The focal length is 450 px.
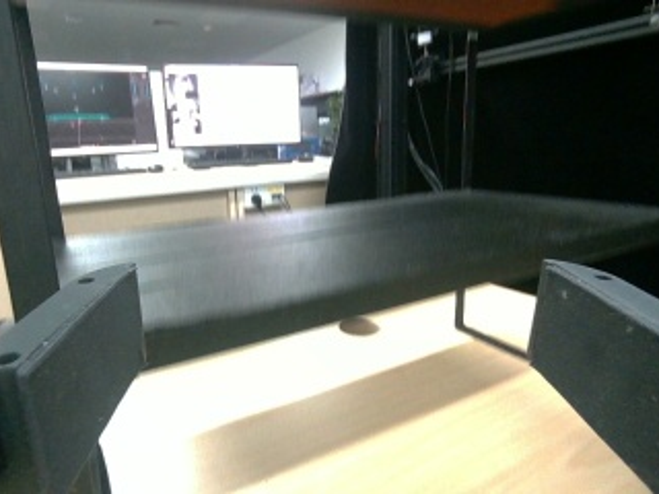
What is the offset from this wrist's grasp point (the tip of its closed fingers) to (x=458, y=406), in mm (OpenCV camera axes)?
(82, 98, 187)

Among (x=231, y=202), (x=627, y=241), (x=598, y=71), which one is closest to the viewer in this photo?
(x=627, y=241)

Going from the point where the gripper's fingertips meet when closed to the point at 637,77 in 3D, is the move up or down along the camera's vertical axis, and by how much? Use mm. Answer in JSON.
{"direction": "up", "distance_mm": 347}

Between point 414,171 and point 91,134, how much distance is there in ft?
3.812

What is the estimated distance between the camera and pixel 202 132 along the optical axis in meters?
1.780

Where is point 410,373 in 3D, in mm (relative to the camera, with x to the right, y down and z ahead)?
(61, 96, 344)

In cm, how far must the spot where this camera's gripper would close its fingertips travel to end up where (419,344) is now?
29.9

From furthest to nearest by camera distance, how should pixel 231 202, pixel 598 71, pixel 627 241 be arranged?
pixel 231 202 > pixel 598 71 > pixel 627 241

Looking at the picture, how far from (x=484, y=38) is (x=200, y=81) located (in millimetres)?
1094

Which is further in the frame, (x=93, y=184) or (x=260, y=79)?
(x=260, y=79)

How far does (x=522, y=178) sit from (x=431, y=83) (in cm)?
37.9

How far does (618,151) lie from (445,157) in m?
0.422

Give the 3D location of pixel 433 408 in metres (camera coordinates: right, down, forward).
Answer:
(0.068, 0.107, 0.300)

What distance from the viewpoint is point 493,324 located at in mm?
422

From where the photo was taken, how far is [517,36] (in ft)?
3.631

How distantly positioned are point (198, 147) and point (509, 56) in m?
1.166

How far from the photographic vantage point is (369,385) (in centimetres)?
33.0

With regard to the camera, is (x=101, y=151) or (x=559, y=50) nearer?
(x=559, y=50)

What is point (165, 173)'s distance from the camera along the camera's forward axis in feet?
4.460

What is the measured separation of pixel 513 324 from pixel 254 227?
10.70 inches

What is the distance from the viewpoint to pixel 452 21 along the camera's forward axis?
345 mm

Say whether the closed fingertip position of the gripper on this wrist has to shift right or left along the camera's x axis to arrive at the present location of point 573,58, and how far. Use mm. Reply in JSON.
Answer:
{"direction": "right", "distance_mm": 534}

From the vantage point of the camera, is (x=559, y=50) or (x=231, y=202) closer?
(x=559, y=50)

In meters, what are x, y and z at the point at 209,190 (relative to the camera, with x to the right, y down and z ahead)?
(-0.374, -0.175, 1.364)

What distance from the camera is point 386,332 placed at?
16.58 inches

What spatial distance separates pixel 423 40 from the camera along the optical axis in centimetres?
126.6

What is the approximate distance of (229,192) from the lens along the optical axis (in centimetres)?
139.4
